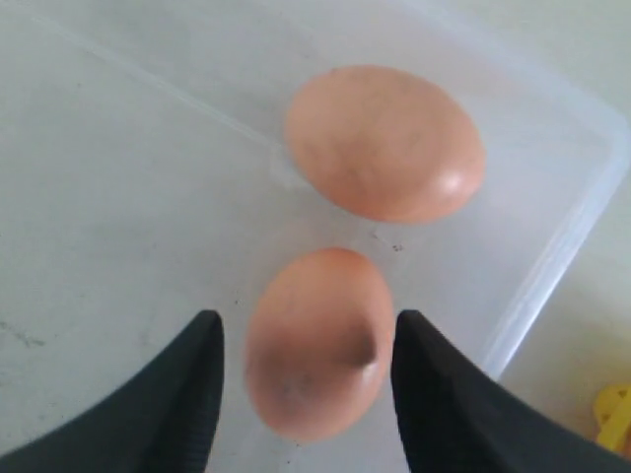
Question: How wide is the brown egg at pixel x=380, y=140 where the fingers would close on it in inches? Tell me briefly.
Answer: The true width of the brown egg at pixel x=380, y=140 is 2.1 inches.

Question: Camera distance of the brown egg at pixel x=380, y=140 in inches? Tell me briefly.
Answer: In this image, the depth of the brown egg at pixel x=380, y=140 is roughly 4.6 inches.

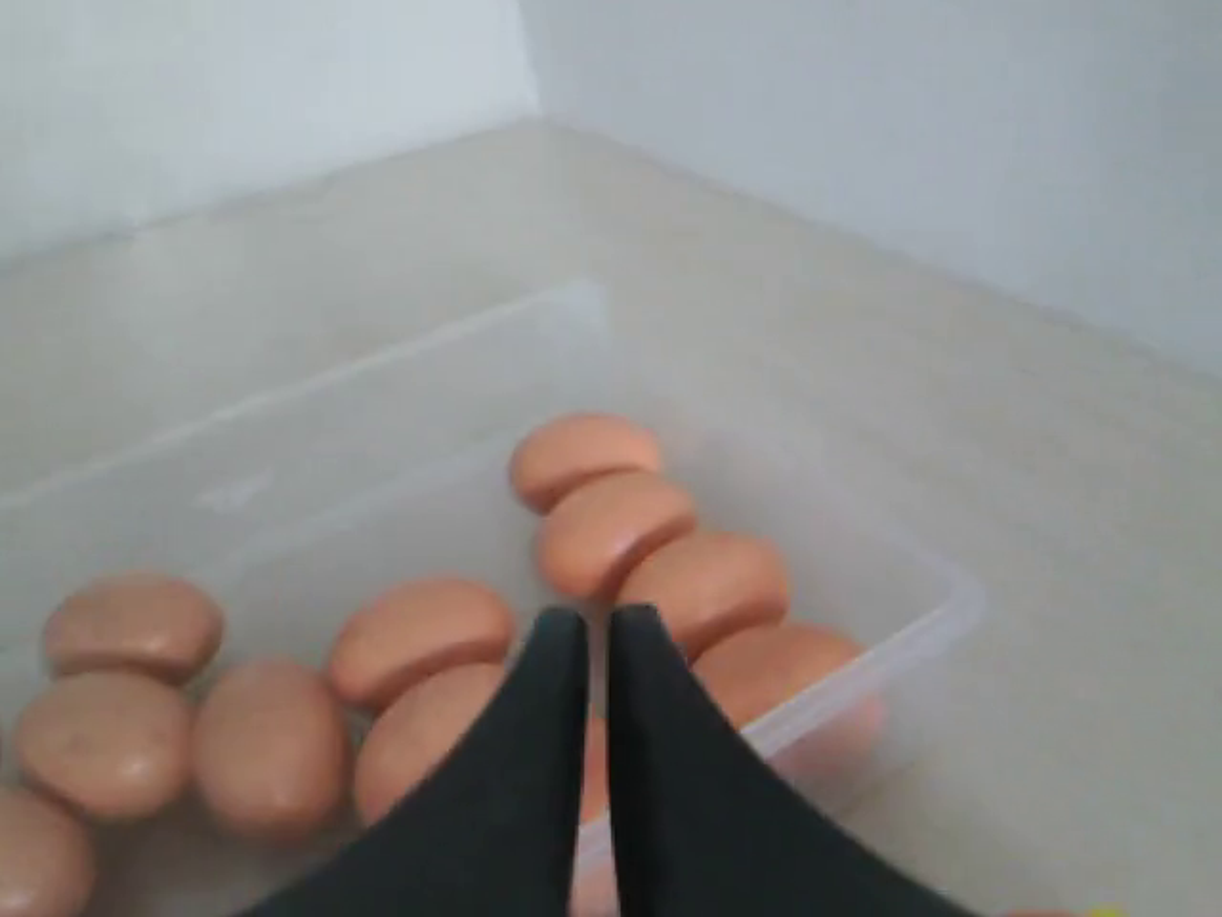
Question: Camera distance of the brown egg at pixel x=270, y=749 in inches? Tell me briefly.
Answer: In this image, the depth of the brown egg at pixel x=270, y=749 is roughly 10.4 inches.

